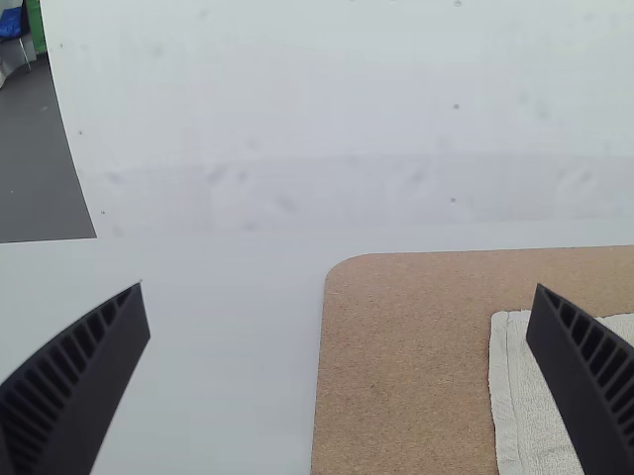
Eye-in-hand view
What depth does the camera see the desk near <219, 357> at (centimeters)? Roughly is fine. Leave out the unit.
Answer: 38
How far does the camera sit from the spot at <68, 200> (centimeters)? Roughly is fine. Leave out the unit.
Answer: 193
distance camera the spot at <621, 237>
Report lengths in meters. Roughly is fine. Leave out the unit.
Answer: 0.46
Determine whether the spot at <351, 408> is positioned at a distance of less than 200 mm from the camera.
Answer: No.
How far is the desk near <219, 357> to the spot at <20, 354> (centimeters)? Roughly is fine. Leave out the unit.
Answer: 18
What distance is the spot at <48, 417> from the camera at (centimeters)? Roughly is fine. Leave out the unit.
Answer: 8
